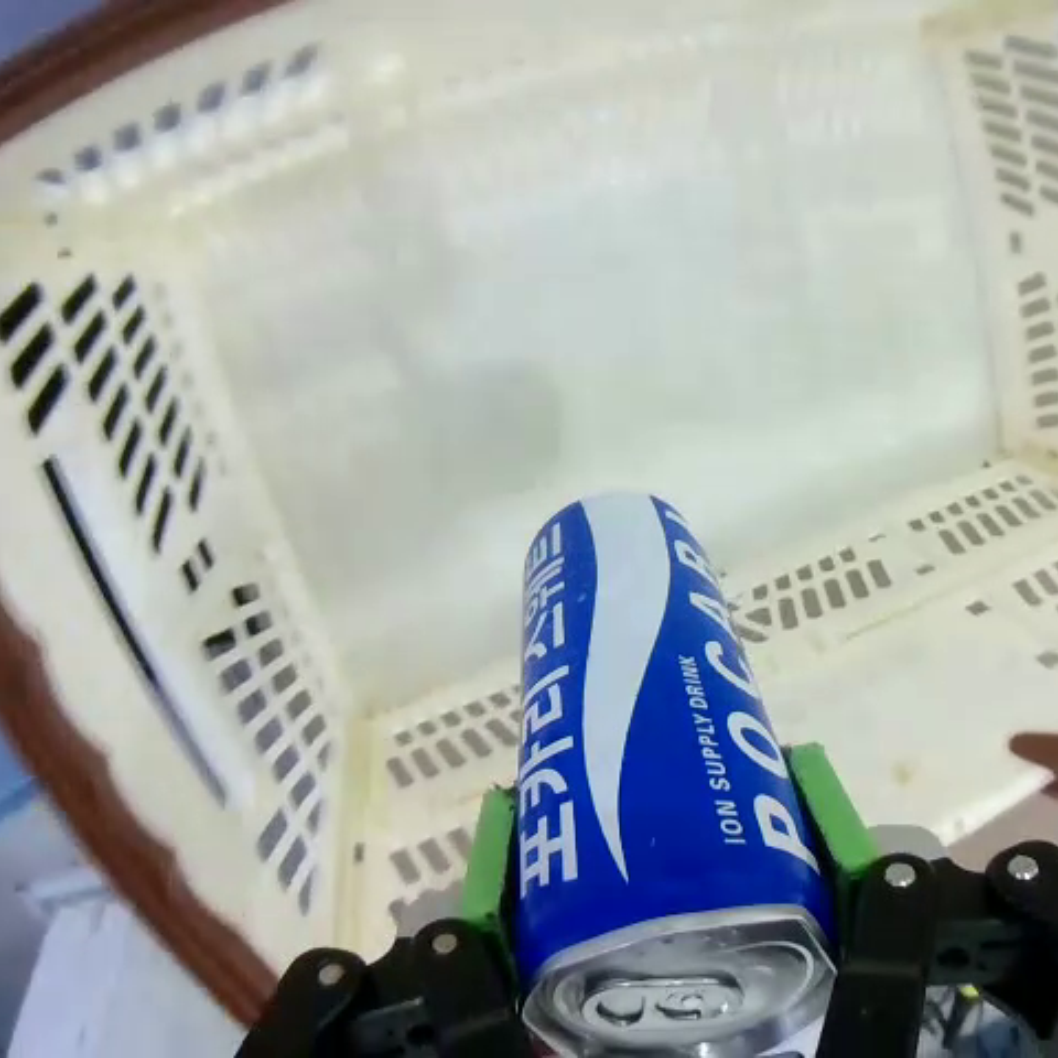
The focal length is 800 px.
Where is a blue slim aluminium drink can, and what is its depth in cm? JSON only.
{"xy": [671, 924], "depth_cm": 9.3}
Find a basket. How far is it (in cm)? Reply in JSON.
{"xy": [942, 296], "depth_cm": 36.0}
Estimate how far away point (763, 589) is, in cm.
35.6
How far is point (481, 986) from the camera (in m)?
0.085
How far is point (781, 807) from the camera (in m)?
0.114
